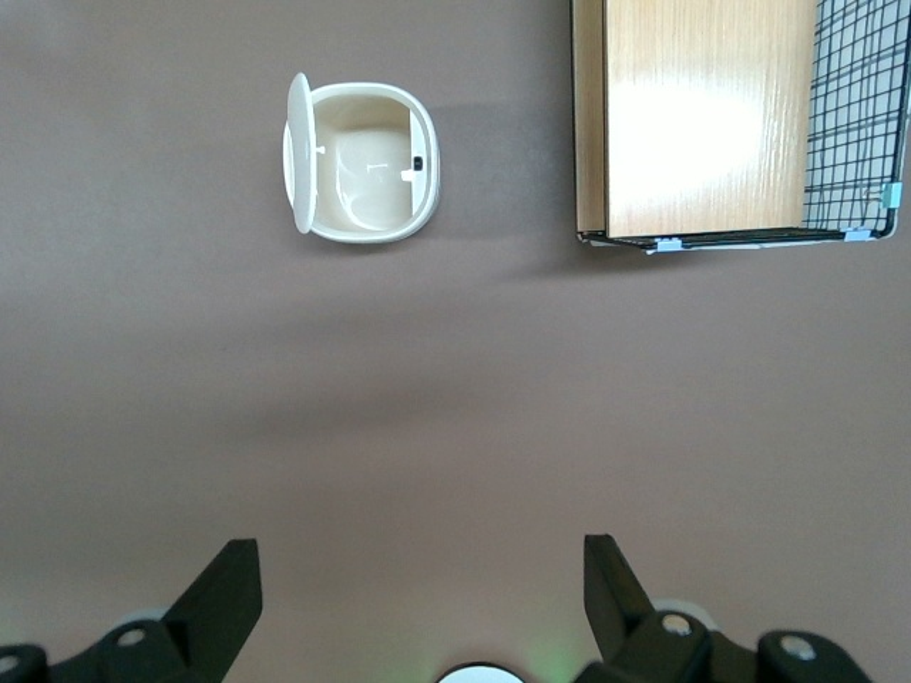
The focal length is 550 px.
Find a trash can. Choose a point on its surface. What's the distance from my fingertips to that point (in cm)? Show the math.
Where the fingertips would meet: at (427, 531), depth ≈ 15.5 cm
Trash can: at (362, 160), depth ≈ 58.9 cm
Forward = object depth - fingertip depth = 58.9 - 15.5 = 43.4 cm
Right of the fingertips ≈ -9.7 cm
Down from the fingertips ≈ -25.0 cm
Straight-line distance = √(forward² + right² + down²) = √(43.4² + (-9.7)² + (-25.0)²) = 51.0 cm
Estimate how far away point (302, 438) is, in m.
0.665
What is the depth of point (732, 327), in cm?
61.7
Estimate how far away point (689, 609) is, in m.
0.696
